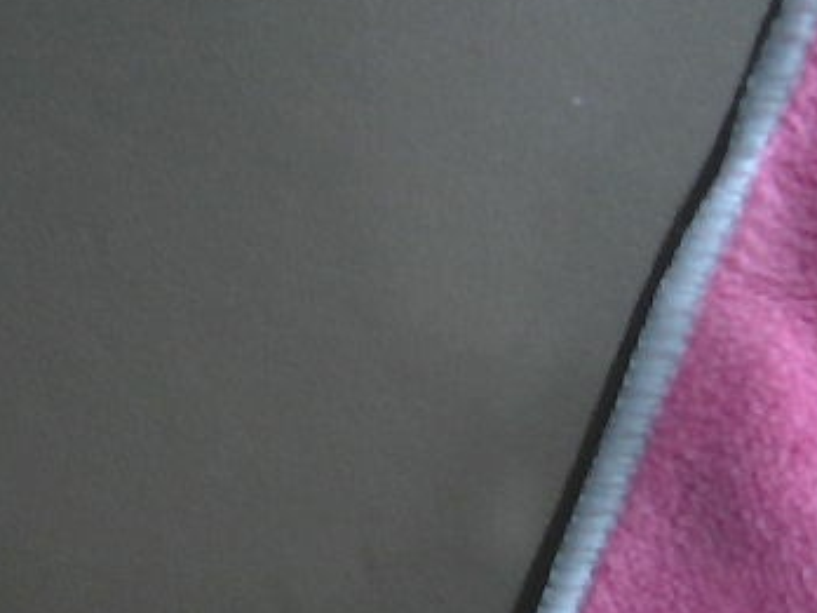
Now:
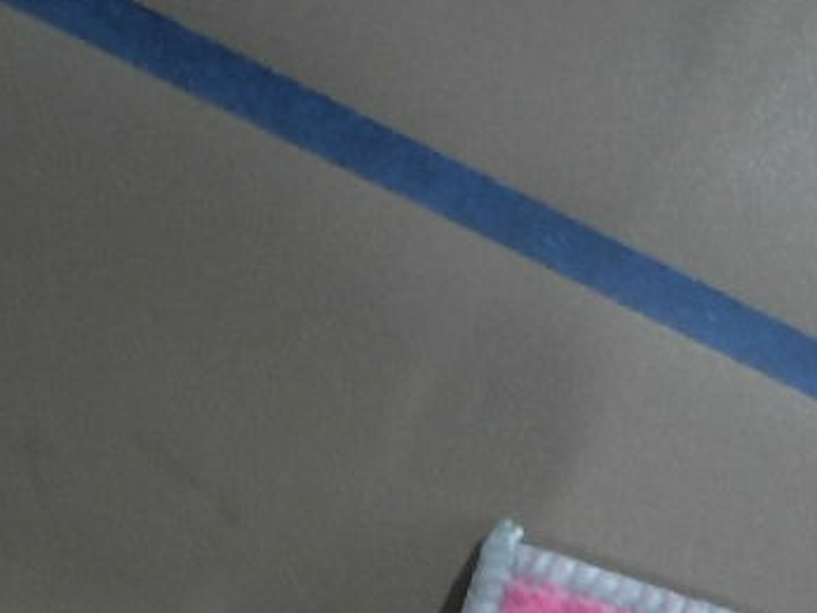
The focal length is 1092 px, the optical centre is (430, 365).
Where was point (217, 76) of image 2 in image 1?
out of view
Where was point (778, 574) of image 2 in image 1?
out of view
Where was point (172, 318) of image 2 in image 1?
out of view
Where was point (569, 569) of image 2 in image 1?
out of view
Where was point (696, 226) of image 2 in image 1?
out of view
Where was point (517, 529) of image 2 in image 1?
out of view
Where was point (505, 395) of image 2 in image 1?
out of view
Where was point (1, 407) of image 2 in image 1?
out of view
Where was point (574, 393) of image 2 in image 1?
out of view
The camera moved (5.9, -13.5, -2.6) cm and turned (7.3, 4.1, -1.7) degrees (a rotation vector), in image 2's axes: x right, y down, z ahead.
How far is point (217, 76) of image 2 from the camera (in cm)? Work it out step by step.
Same point in image 1: out of view, so can't triangulate
Depth ≈ 18.9 cm
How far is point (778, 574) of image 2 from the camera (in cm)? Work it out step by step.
Same point in image 1: out of view, so can't triangulate
Depth ≈ 19.9 cm
